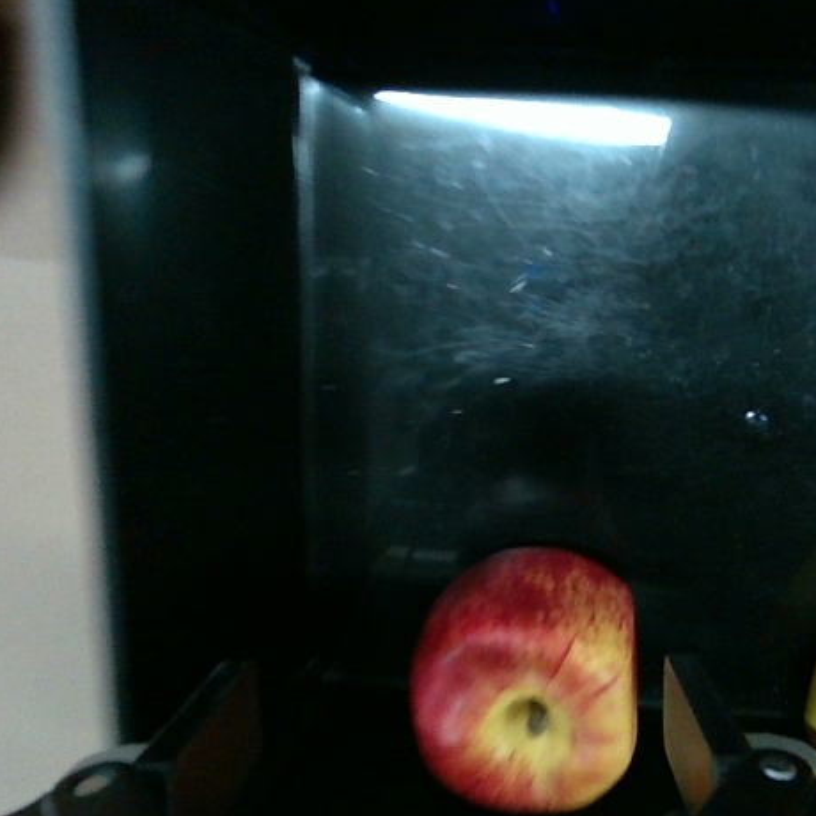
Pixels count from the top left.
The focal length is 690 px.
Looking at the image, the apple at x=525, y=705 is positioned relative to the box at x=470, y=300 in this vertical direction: down.
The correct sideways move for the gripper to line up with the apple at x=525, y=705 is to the right.
